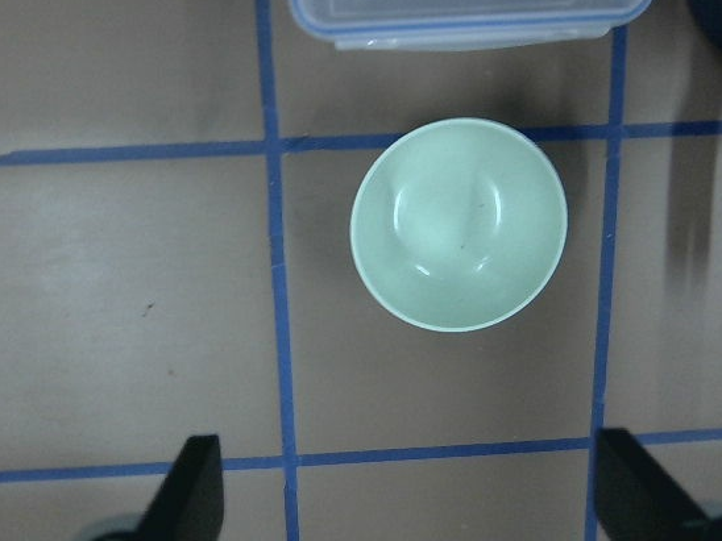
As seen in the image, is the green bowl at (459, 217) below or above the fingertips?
Above.
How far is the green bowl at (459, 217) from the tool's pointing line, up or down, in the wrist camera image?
1.3 in up.
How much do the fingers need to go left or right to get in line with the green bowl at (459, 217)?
2.3 in to the right.
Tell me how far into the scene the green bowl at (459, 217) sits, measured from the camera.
17.1 in.
